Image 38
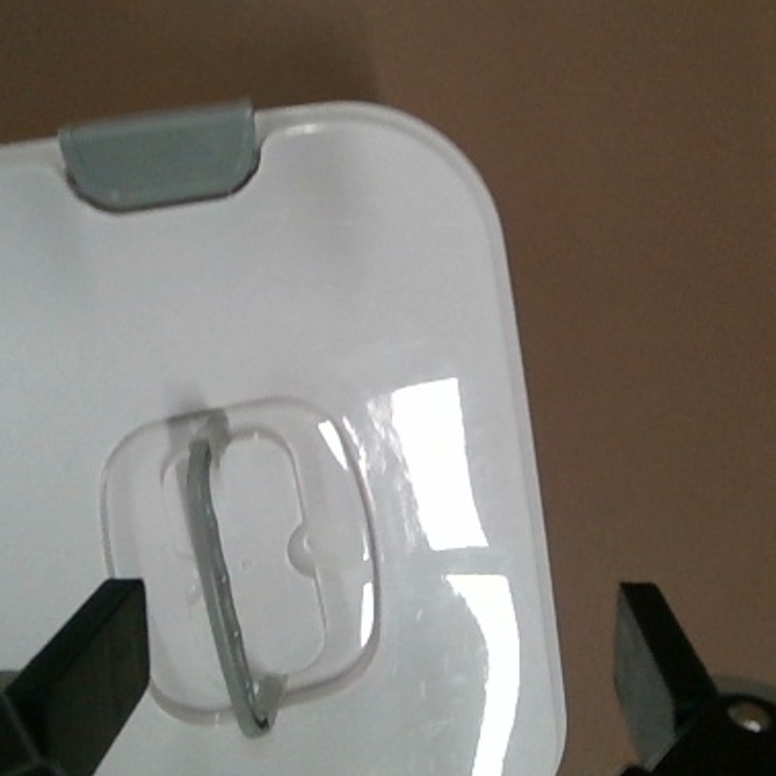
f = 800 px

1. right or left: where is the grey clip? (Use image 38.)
Left.
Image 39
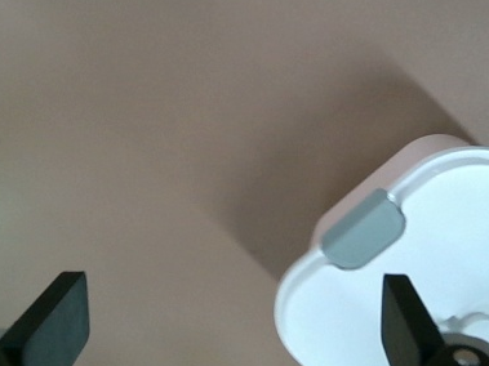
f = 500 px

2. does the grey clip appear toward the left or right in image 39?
Right.
